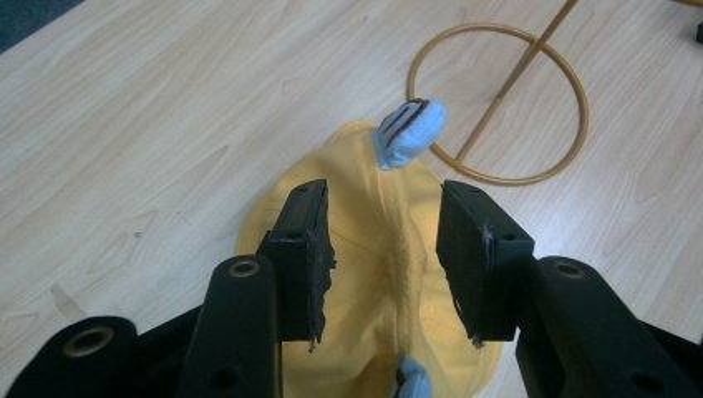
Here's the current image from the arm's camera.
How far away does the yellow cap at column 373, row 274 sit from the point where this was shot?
149mm.
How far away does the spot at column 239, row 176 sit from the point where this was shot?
282mm.
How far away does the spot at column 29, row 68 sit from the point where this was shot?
296mm.
